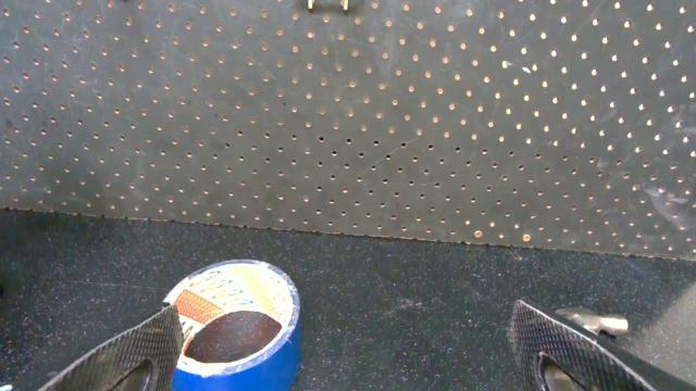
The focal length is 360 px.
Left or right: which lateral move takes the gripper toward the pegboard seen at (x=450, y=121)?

Right.

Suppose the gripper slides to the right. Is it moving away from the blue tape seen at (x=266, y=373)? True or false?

True.

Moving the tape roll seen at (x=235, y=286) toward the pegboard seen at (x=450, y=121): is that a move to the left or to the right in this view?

Right.

